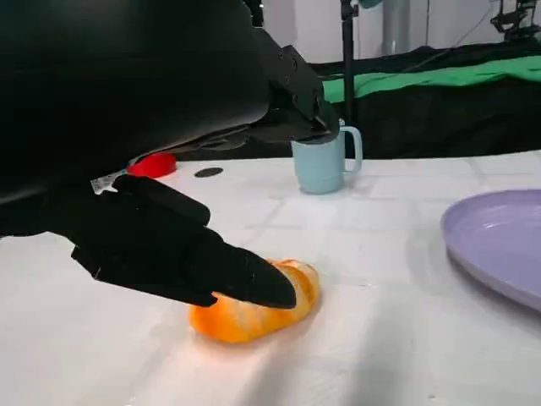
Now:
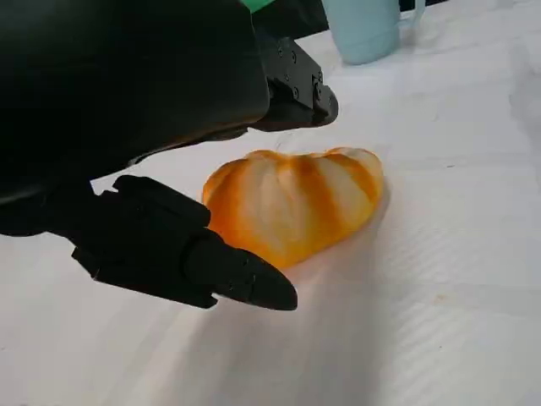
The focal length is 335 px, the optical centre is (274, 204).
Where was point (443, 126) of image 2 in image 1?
[363, 256]
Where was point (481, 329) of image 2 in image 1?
[365, 392]
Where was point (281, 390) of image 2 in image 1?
out of view
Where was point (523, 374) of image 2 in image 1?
out of view
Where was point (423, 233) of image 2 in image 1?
[340, 329]
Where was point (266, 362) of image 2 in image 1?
out of view
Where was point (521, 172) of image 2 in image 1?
[404, 296]
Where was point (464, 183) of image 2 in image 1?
[370, 299]
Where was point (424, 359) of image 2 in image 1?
out of view
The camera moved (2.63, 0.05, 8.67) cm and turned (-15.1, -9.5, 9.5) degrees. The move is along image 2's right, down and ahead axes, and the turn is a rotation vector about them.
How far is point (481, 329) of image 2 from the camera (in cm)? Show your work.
Same point in image 1: (365, 392)
Lens distortion: small
With the camera's turn undone = (365, 392) rotated by (15.1, 9.5, -9.5) degrees = (438, 276)
Parallax in y = 276 - 329 = -53 px
Pixels from centre = 276 - 204 = 72 px
Depth = (focal length · move down - pixels from centre · move ahead) / parallax = (335 · 0.05 - 72 · 8.67) / (-53) = (16.75 - 624.24) / (-53) = -607.49 / (-53) = 11.5 cm
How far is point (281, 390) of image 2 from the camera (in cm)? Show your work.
Same point in image 1: out of view, so can't triangulate
Depth by eye ≈ 13.2 cm
